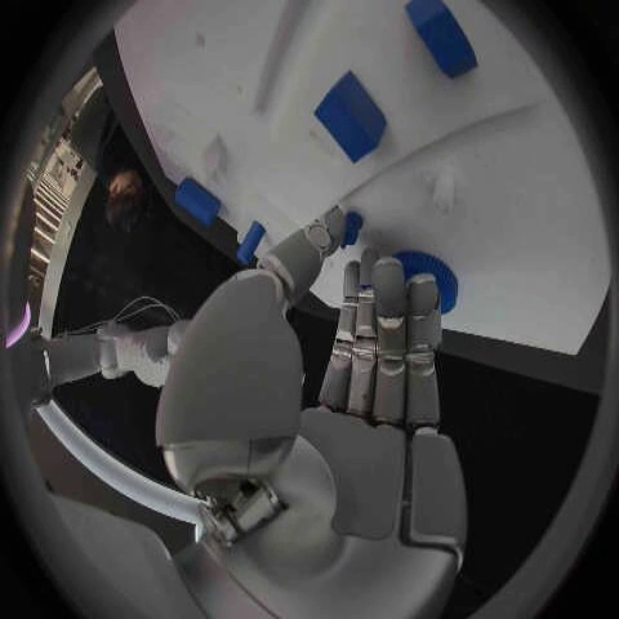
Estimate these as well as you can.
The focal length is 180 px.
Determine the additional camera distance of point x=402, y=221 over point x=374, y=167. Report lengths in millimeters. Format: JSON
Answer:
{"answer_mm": 26}
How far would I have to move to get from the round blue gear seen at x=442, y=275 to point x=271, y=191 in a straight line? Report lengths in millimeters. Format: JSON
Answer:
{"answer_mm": 143}
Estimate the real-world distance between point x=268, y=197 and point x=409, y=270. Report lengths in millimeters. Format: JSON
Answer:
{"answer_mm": 126}
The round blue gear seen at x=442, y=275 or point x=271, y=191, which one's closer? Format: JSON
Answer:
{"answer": "round blue gear seen at x=442, y=275"}
